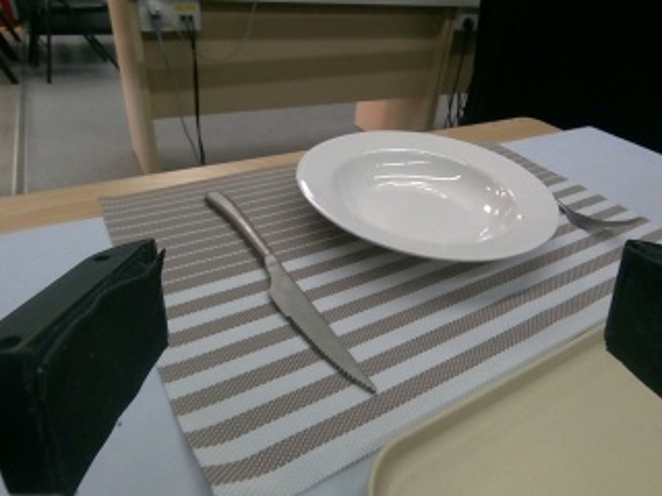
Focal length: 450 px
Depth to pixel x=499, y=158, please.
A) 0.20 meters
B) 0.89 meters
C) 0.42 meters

C) 0.42 meters

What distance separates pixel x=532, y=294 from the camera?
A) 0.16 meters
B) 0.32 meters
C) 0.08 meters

B) 0.32 meters

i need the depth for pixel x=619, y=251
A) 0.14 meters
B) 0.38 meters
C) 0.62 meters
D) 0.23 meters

B) 0.38 meters

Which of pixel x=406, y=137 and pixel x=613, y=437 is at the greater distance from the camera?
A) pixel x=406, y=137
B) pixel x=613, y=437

A) pixel x=406, y=137

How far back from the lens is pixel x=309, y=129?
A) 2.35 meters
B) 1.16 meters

A) 2.35 meters

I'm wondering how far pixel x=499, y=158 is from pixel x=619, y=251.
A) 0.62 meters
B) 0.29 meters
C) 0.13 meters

C) 0.13 meters

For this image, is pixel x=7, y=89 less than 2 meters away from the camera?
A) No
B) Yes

A) No

